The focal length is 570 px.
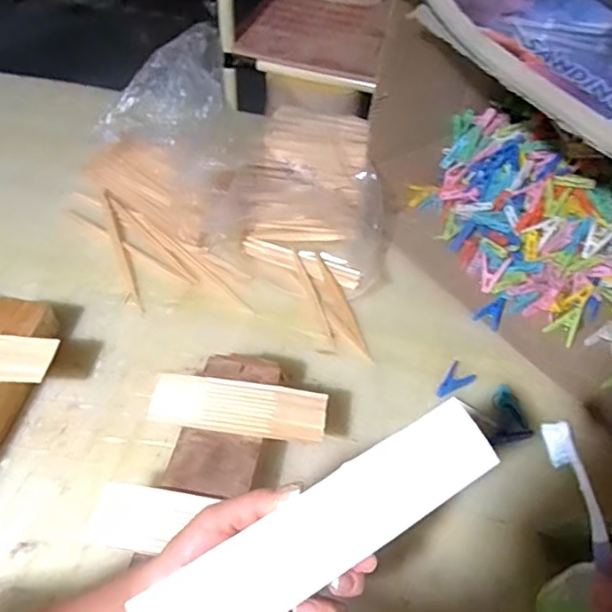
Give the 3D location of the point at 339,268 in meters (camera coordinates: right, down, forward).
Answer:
(0.046, -0.052, 0.789)

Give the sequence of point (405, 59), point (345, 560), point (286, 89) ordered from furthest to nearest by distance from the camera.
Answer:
point (286, 89) > point (405, 59) > point (345, 560)

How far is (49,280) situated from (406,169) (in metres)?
0.53

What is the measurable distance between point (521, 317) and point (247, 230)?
39.8cm

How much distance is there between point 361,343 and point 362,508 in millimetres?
376

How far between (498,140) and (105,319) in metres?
0.62

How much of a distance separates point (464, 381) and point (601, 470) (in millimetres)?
169

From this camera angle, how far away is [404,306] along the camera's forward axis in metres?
0.76

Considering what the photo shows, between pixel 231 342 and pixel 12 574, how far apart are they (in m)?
0.33

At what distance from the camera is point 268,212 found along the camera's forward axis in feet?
2.72

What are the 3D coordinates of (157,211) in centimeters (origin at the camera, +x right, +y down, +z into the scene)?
(-22.1, -14.1, 84.6)

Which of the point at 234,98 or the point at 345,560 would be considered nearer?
the point at 345,560

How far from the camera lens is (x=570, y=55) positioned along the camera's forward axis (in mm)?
582

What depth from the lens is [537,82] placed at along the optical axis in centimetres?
55.2

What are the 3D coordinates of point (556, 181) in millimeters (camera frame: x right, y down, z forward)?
(358, -178, 813)

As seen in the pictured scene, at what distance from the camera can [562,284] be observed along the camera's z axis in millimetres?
760

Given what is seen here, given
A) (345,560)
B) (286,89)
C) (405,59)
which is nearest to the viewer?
(345,560)

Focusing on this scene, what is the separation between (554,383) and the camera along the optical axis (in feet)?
2.27

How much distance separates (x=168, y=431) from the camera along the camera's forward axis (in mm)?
619

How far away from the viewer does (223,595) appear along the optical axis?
334 millimetres

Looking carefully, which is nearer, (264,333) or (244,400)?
(244,400)

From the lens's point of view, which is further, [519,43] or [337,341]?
[337,341]

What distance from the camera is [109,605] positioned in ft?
1.13
